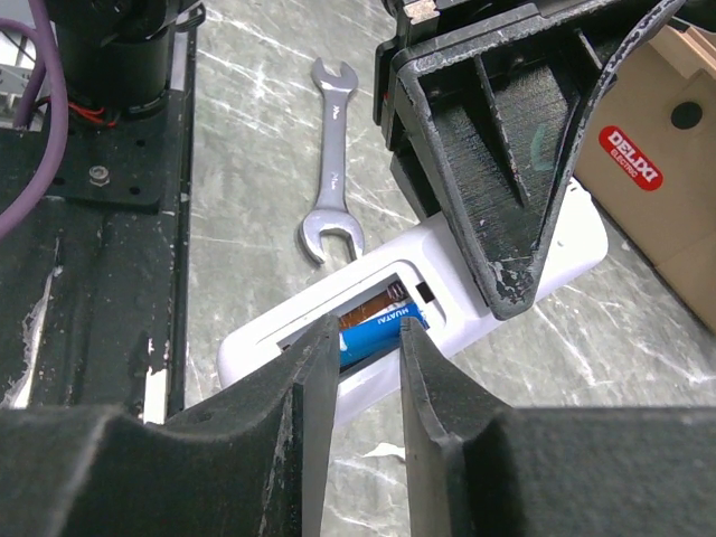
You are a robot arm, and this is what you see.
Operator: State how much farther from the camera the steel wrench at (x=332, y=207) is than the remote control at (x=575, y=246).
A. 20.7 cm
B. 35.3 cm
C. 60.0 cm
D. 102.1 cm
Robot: A. 20.7 cm
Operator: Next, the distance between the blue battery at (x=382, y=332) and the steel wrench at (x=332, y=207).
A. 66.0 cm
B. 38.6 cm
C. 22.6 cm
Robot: C. 22.6 cm
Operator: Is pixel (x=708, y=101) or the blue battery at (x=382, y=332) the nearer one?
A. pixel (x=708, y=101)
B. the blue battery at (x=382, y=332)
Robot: B. the blue battery at (x=382, y=332)
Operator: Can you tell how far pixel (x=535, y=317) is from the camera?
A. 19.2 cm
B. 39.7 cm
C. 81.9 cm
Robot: B. 39.7 cm
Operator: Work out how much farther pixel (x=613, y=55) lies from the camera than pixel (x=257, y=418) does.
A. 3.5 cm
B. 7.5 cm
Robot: B. 7.5 cm
